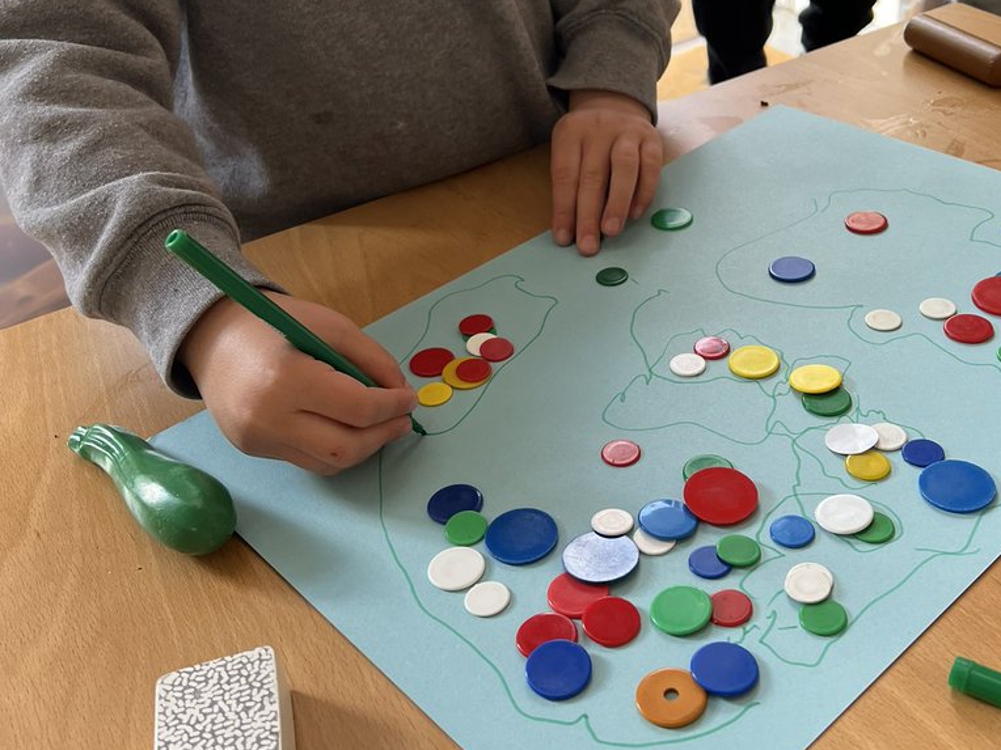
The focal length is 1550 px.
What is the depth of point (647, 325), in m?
0.779
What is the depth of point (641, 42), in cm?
101.4
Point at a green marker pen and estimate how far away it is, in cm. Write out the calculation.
Pixel: (265, 308)
Endpoints: (170, 236), (425, 433)
Apparent span = √((425 - 170)² + (433 - 236)²) = 322 px
True span ≈ 14.4 cm
Depth = focal length · true span / apparent span = 1550 · 14.4 / 322 = 69.3 cm
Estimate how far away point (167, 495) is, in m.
0.675
